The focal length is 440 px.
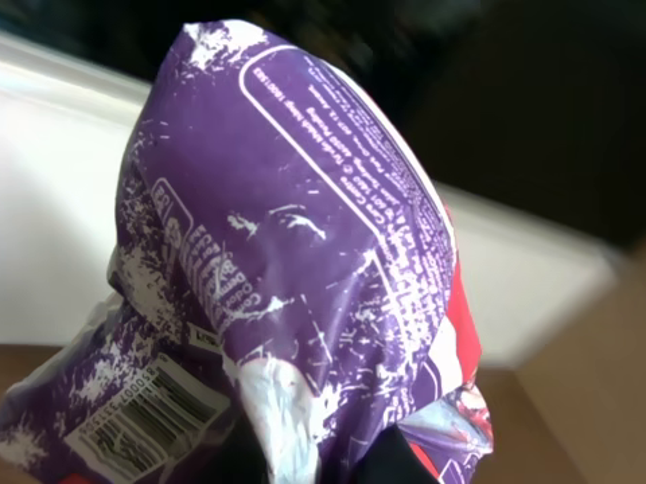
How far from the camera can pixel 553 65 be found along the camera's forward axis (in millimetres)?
540

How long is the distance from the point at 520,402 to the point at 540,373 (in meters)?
0.083

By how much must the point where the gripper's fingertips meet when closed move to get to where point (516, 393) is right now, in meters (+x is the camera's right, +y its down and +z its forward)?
(0.458, 0.323, 0.942)

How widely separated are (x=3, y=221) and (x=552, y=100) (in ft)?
2.151

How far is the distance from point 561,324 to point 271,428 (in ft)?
3.574

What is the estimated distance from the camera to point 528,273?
2.752 ft

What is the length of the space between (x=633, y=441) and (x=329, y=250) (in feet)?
3.445

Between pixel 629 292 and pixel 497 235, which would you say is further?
pixel 629 292

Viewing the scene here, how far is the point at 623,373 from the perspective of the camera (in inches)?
34.88

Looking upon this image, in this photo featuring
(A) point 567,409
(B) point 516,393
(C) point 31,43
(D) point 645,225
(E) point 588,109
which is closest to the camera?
(C) point 31,43

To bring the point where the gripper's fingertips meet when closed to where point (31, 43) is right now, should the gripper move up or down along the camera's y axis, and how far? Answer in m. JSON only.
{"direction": "up", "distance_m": 0.202}

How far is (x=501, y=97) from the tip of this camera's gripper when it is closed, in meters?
0.553

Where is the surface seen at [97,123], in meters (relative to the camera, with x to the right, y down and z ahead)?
(-0.205, -0.108, 0.389)

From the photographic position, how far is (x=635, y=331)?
880 millimetres

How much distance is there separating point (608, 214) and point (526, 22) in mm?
461

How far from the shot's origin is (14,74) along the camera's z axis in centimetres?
34.4

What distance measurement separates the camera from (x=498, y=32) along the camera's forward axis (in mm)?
491

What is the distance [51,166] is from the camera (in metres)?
0.399

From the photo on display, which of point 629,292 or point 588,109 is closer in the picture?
point 588,109

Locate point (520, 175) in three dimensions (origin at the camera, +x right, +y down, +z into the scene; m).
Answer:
(0.293, -0.099, 0.656)

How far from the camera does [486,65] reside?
1.687 ft

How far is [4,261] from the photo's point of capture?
0.448 meters

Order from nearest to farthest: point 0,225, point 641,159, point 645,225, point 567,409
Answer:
point 0,225 → point 641,159 → point 645,225 → point 567,409

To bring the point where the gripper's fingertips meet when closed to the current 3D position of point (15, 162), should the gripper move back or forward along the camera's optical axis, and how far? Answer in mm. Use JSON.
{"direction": "forward", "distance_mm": 289}

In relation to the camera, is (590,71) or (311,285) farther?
(590,71)

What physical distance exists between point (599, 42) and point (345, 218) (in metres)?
0.612

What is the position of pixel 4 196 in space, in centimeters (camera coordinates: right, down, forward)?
(-30.2, -4.3, 40.2)
